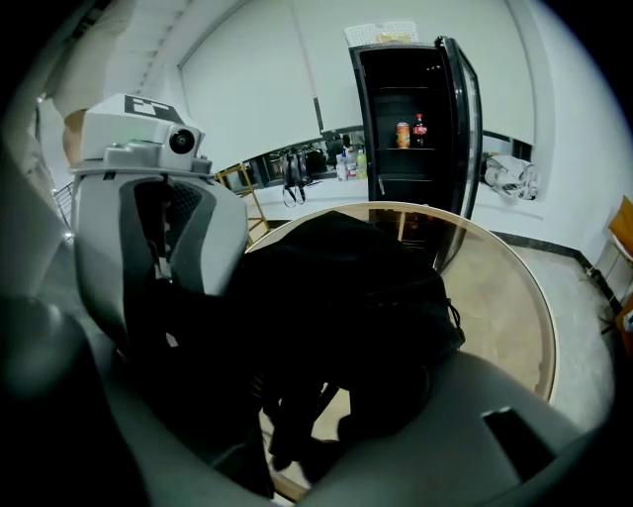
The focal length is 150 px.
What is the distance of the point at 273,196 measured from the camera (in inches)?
56.54

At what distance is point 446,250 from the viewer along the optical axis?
0.551 m

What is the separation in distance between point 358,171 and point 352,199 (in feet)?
0.735

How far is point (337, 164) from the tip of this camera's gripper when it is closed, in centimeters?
119.8

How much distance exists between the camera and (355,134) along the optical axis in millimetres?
969

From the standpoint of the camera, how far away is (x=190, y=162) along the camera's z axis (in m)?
0.097

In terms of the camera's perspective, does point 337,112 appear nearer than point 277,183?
Yes

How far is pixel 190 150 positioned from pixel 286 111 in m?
1.451

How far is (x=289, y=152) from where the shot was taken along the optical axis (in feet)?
3.949

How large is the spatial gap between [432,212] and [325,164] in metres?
1.123

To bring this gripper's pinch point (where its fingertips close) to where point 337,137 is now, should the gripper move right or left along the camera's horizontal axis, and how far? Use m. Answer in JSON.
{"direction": "right", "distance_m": 0.207}

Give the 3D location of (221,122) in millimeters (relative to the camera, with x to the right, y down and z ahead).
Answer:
(-1081, -1481, 1276)

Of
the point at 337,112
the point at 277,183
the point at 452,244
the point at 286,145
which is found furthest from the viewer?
the point at 277,183

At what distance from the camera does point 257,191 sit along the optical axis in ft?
5.129

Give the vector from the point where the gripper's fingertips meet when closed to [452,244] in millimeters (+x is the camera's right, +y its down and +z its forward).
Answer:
(620, -71, 410)

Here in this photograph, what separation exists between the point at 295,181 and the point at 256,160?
2.010ft

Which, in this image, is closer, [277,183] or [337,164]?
[337,164]

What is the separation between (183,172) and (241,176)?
6.989 feet

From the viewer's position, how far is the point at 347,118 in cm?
90.0

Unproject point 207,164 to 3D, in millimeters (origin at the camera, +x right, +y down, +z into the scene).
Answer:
(-98, -77, 111)

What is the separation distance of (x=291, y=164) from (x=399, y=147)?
0.902 m

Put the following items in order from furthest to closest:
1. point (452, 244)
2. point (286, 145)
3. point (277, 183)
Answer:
point (277, 183) > point (286, 145) > point (452, 244)

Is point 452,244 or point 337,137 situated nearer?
point 452,244

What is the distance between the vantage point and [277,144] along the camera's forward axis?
4.024 ft

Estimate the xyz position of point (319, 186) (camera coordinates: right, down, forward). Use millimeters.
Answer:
(58, -512, 1191)

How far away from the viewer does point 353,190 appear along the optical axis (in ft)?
3.592
